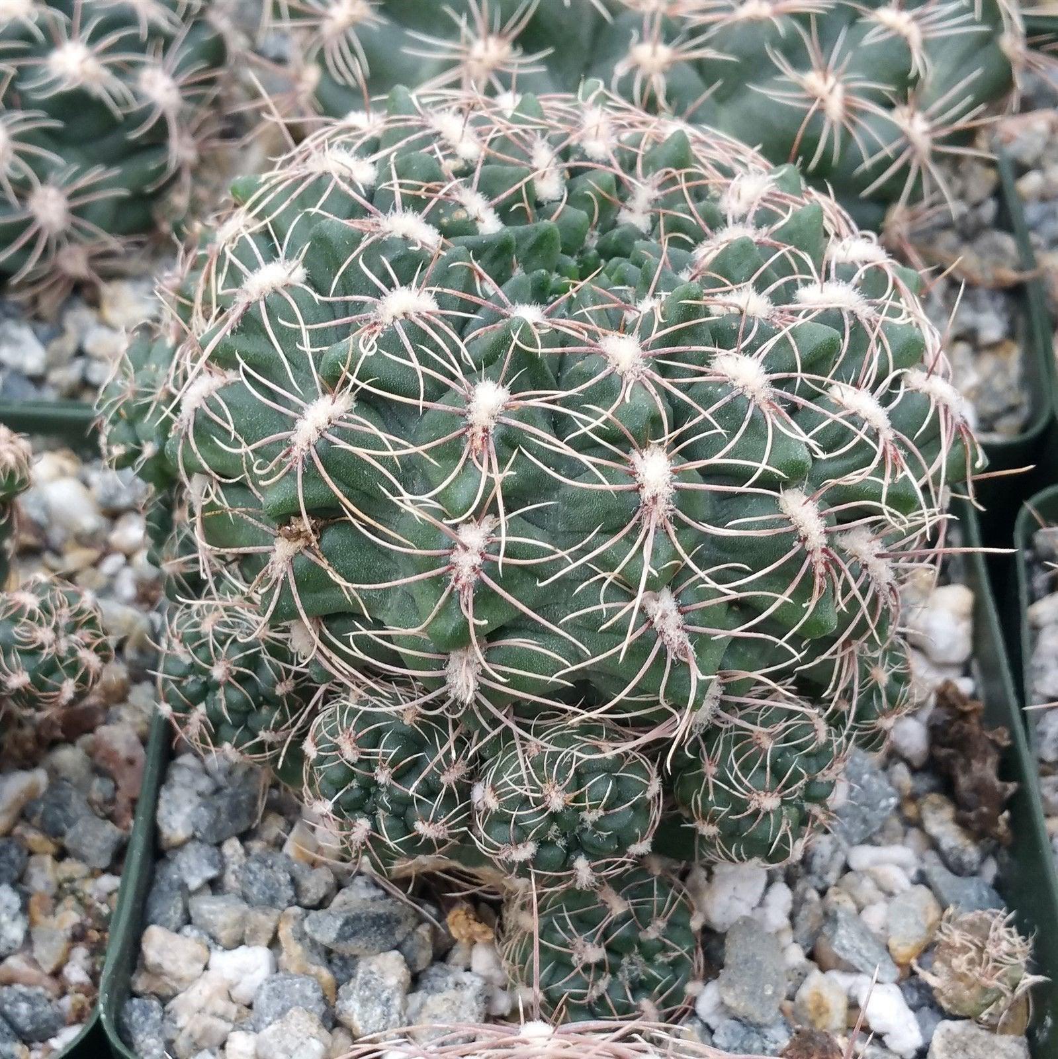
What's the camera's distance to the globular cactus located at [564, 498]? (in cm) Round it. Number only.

16

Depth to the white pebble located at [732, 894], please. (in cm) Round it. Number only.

19

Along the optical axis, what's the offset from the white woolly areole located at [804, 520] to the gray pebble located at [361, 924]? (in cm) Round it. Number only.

3

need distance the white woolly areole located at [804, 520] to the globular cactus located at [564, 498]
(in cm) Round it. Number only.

2

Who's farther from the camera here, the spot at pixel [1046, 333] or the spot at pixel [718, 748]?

spot at pixel [1046, 333]

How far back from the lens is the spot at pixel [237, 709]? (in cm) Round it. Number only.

18

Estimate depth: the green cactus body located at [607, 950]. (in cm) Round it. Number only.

18

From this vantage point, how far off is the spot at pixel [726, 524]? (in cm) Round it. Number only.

16

